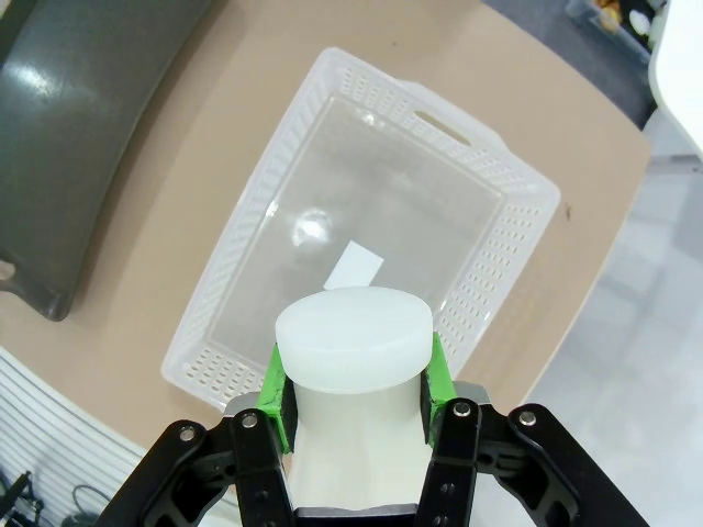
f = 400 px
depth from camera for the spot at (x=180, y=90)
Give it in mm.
Roughly 321 millimeters

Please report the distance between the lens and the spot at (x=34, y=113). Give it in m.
Roughly 0.306 meters

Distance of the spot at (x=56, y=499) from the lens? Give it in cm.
Roughly 56.1 centimeters

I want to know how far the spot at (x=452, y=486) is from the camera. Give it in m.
Roughly 0.076 meters

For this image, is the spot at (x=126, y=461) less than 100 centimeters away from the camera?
Yep

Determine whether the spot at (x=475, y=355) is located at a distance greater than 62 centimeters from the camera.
Nope

